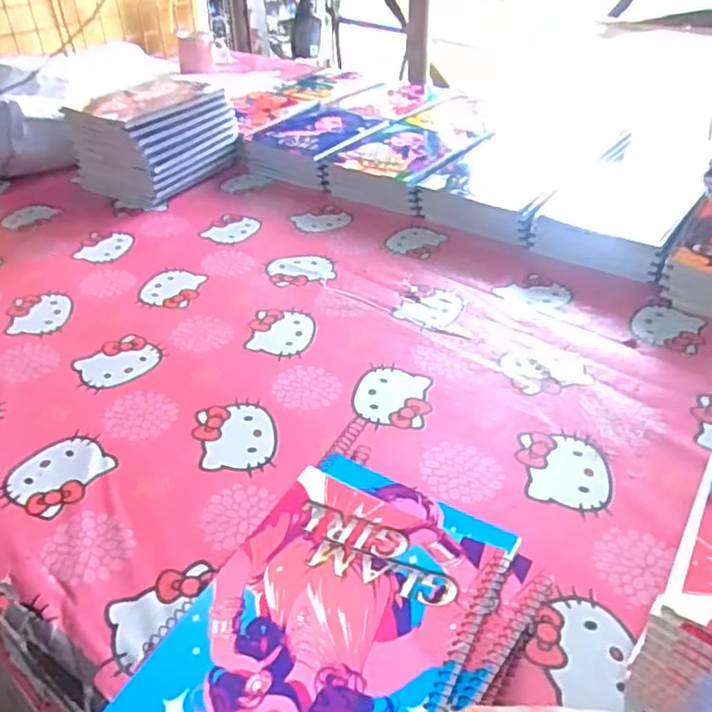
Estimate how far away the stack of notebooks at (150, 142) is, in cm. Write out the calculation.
Opposite edges: (77, 167), (237, 118)
True size ≈ 25.8 cm
Size in pixels = √((237 − 77)² + (167 − 118)²) = 167 px
Focal length ≈ 640 px
Distance = focal length × true size / size in pixels = 640 × 25.8 / 167 = 98.9 cm
